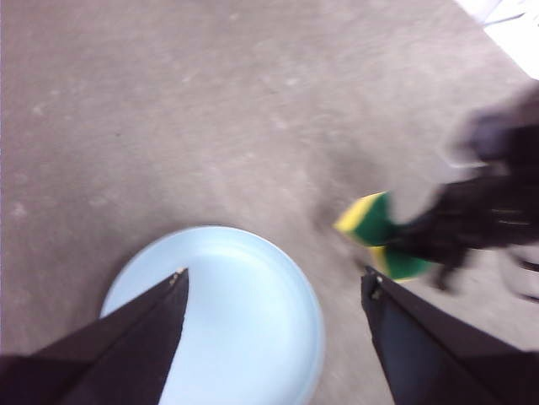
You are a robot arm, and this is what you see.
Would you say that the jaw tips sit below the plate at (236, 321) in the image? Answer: no
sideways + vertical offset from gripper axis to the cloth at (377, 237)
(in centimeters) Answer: 11.4 centimeters right / 11.4 centimeters down
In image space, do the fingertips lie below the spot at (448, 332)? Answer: no
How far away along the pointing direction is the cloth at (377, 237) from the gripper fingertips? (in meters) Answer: roughly 0.272 meters
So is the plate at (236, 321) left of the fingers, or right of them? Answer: left
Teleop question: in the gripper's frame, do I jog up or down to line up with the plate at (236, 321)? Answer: down
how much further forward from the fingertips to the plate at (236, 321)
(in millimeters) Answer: roughly 196 millimeters
